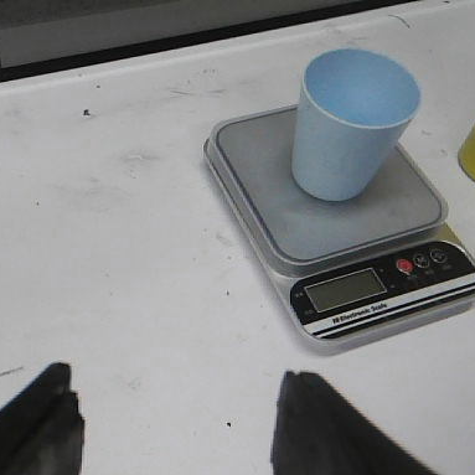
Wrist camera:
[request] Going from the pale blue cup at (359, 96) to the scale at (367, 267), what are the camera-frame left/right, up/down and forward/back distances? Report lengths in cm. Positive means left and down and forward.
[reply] -0.8, +11.9, +0.6
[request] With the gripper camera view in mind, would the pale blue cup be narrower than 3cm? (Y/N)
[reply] N
